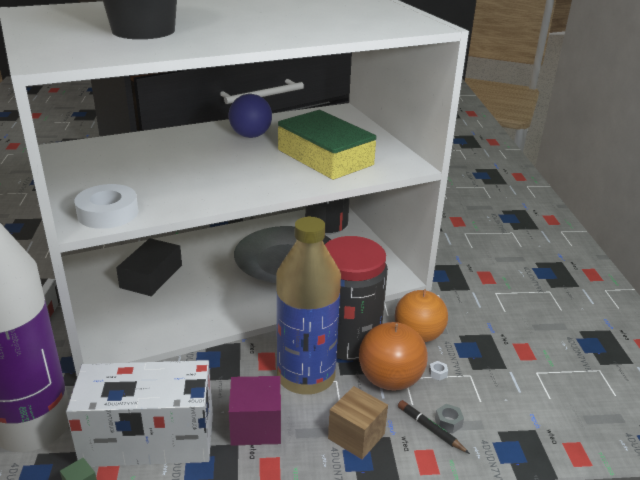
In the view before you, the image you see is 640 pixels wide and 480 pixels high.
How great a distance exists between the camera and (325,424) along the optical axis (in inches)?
27.61

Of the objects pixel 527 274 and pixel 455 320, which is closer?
pixel 455 320

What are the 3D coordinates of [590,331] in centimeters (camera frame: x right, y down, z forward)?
(34.1, 11.5, 84.5)

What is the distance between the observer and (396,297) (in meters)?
0.89

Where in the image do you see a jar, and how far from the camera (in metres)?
(358, 290), 0.726 metres

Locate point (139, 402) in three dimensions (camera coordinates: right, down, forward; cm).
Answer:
(-16.6, 14.9, 61.6)

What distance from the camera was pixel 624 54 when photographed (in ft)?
5.71

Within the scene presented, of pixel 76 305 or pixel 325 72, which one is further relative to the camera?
pixel 325 72

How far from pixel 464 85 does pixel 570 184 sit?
62.8cm

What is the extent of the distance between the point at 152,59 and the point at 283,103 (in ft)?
1.79

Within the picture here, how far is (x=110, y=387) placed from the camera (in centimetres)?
63.1

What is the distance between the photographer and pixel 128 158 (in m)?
0.82

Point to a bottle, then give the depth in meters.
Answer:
(307,312), 0.677 meters

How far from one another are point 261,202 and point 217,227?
0.963ft

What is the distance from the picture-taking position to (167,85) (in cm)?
100.8

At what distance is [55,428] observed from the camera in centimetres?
66.8

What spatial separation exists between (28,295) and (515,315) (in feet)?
1.91

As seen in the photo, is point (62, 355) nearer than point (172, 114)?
Yes

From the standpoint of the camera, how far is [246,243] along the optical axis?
0.95 meters
